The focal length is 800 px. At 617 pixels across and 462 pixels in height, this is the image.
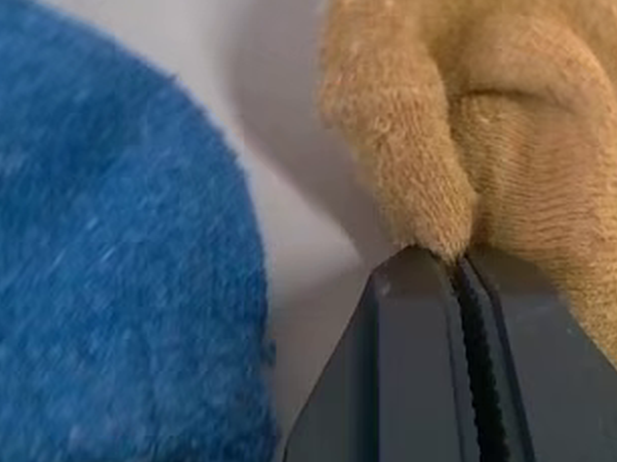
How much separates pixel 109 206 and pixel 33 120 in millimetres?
12

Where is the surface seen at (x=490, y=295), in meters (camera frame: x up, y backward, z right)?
(-0.007, -0.079, 0.019)

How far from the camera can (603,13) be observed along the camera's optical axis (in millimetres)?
114

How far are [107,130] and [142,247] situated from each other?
0.014 metres

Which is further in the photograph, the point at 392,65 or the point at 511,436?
the point at 392,65

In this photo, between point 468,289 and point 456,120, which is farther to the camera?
point 456,120

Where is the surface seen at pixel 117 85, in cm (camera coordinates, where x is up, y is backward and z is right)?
(1.6, -9.0, -2.1)

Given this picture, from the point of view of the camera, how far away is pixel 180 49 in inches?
4.25

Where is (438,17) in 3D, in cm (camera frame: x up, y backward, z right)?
(2.8, -10.4, 1.7)

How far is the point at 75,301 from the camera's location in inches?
3.06

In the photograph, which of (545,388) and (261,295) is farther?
(261,295)

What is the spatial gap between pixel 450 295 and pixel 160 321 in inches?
1.17

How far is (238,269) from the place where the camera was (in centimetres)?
9.0

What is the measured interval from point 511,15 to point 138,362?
69 millimetres

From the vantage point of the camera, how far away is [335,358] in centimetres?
7.2

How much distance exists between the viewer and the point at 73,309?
0.077 meters

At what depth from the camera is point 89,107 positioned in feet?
0.286

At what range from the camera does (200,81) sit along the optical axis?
0.106 meters

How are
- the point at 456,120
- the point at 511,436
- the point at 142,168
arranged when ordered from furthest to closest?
the point at 456,120 > the point at 142,168 > the point at 511,436

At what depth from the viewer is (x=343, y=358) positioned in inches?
2.84

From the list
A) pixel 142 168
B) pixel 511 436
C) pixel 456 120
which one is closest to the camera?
pixel 511 436

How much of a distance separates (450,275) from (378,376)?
0.023m

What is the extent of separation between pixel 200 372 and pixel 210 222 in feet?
0.054
